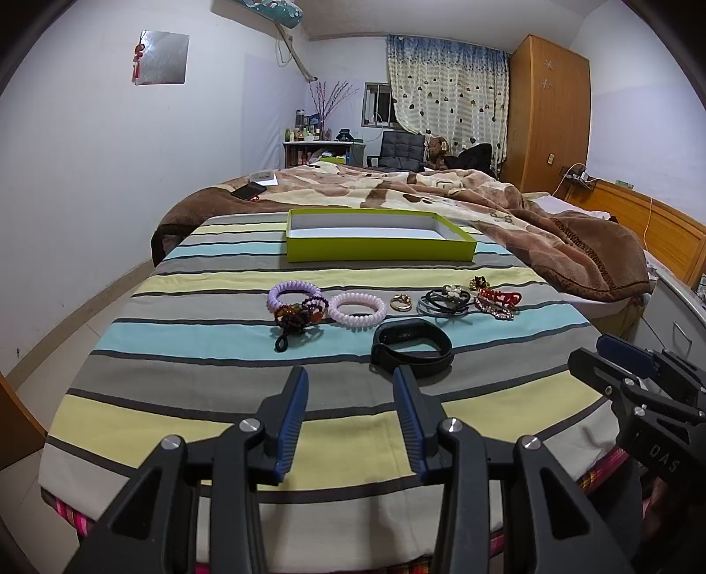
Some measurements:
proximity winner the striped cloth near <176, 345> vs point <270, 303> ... the striped cloth near <176, 345>
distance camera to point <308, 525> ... 99 millimeters
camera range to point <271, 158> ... 2251 millimeters
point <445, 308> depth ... 251 millimeters
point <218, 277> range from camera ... 299 millimeters
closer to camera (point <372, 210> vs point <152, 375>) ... point <152, 375>
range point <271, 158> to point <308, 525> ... 2715 millimeters
